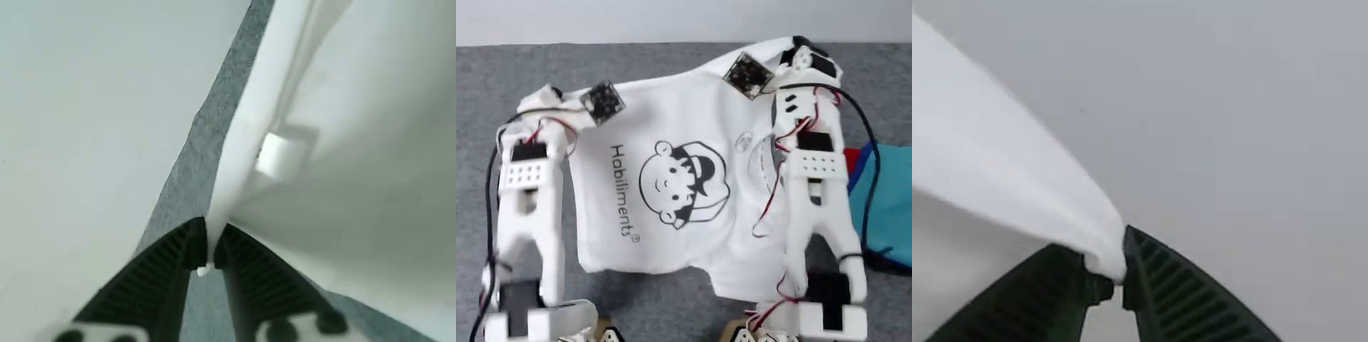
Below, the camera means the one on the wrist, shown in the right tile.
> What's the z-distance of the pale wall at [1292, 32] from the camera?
About 31.3 centimetres
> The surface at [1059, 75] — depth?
About 34.3 centimetres
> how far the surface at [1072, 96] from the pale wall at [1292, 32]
About 14.7 centimetres
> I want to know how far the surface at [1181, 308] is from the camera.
About 9.8 centimetres
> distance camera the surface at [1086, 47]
About 33.1 centimetres
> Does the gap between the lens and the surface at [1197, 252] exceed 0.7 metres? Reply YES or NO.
NO
